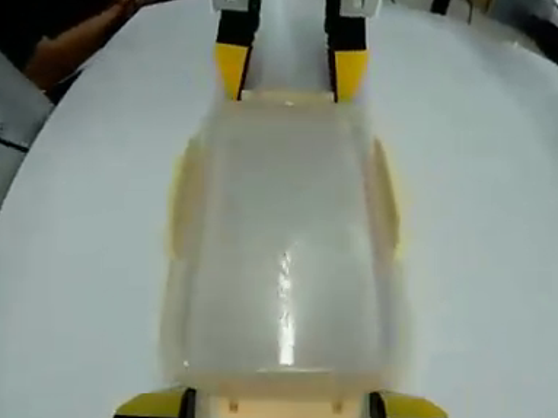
Input: I'm trying to figure out if the end latch at pixel (280, 414) or the point at (204, 99) is closer to the camera. Which?
Output: the end latch at pixel (280, 414)
Input: If I'm looking through this camera, how far away is the point at (484, 360), in centimetres?
Output: ~11.8 cm
Input: Give me the difference in range between the point at (408, 194) and the point at (414, 342), the first being farther. Answer in centimetres.
Output: ~4.8 cm
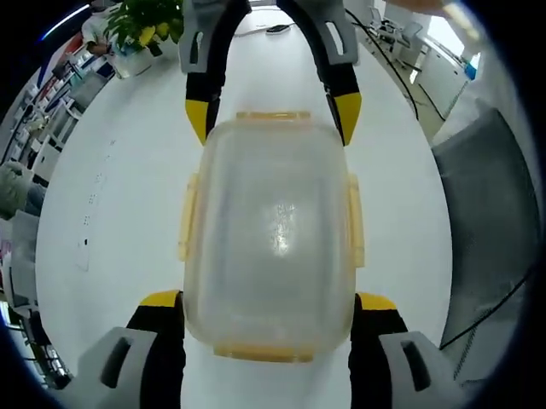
Input: I'm trying to figure out if the point at (418, 279) or the point at (376, 119) is closer to the camera. Which?
Output: the point at (418, 279)
Input: If I'm looking through this camera, how far away is the point at (159, 290), in centimetres?
Output: ~16.7 cm
Input: Give me the difference in range between the point at (235, 71) and the point at (148, 294), the first being farther. Answer in centimetres.
Output: ~11.6 cm
